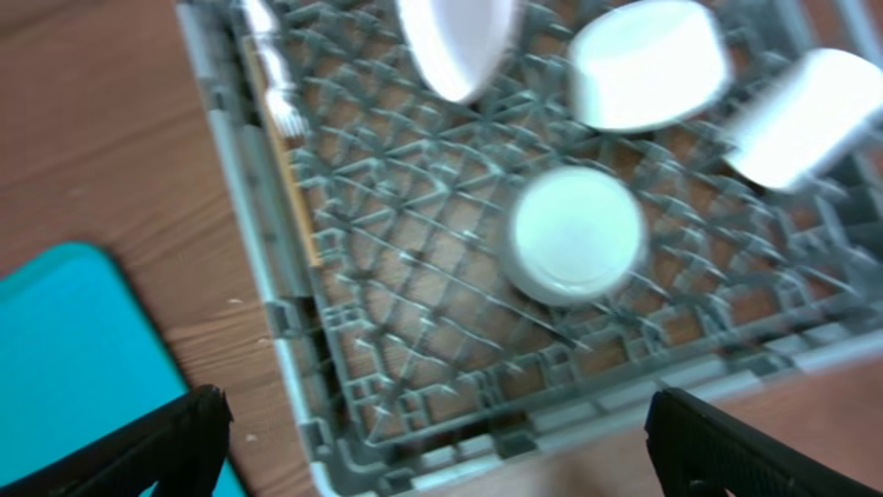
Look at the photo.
### How should the jaws travel relative to themselves to get to the cup near (809, 112)?
0.296 meters right; 0.022 meters up; 0.298 meters forward

### Does reaching the bowl near (577, 236) mean moving the hand left or right?
Right

### The bowl near (577, 236) — how far ahead of the fingertips along the approach axis?
0.235 meters

